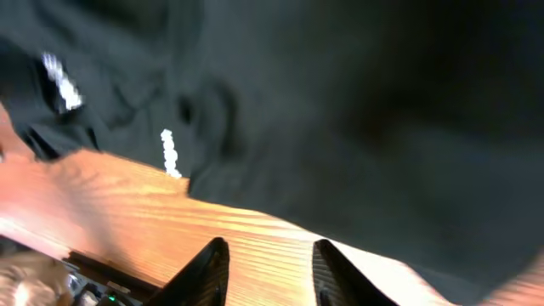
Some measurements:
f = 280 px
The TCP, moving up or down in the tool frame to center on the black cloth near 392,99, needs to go 40 millimeters up.
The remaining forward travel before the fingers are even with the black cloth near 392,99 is 55 millimeters.
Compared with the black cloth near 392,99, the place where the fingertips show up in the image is lower.
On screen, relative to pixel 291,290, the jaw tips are higher.
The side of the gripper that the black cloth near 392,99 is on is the right.
